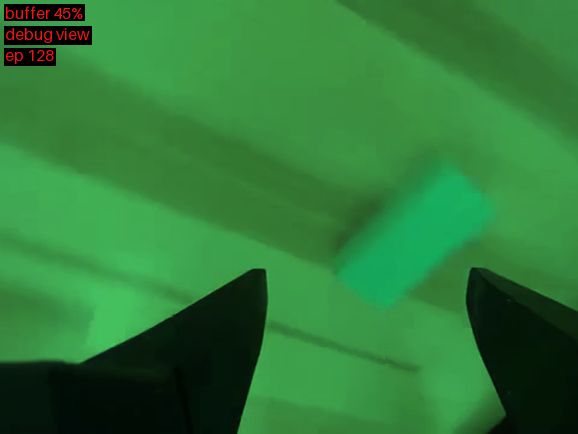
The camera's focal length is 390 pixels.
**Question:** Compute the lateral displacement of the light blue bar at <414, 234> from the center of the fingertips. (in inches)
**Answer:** 0.7 in right

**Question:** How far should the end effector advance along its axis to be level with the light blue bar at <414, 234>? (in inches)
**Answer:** 1.2 in

